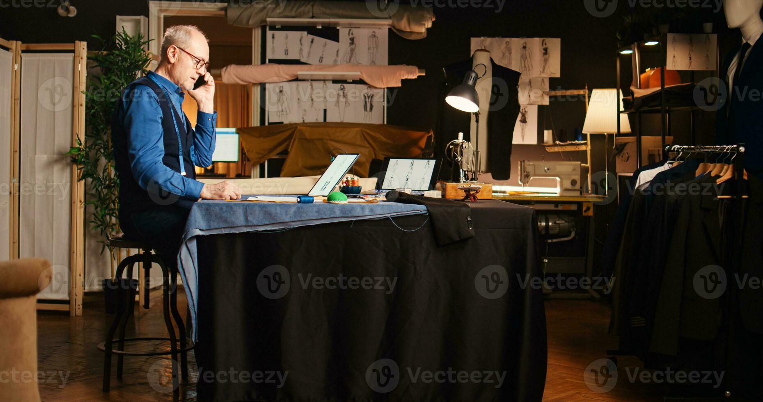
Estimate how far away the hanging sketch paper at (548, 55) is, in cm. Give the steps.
Edge pixels: (550, 38), (550, 77)
True size: about 39.3 cm
Apparent size = 77 - 38 = 39 px
Focal length: about 550 px
Depth = focal length * true size / apparent size = 550 * 39.3 / 39 = 554.2 cm
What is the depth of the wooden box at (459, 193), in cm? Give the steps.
Edge pixels: (441, 190), (492, 190)
True size: about 25.5 cm
Apparent size = 492 - 441 = 51 px
Depth = focal length * true size / apparent size = 550 * 25.5 / 51 = 275.0 cm
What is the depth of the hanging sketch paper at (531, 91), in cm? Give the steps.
Edge pixels: (518, 90), (548, 90)
True size: about 30.5 cm
Apparent size = 548 - 518 = 30 px
Depth = focal length * true size / apparent size = 550 * 30.5 / 30 = 559.2 cm
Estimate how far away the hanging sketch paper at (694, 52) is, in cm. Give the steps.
Edge pixels: (666, 52), (717, 52)
True size: about 36.1 cm
Apparent size = 717 - 666 = 51 px
Depth = focal length * true size / apparent size = 550 * 36.1 / 51 = 389.3 cm
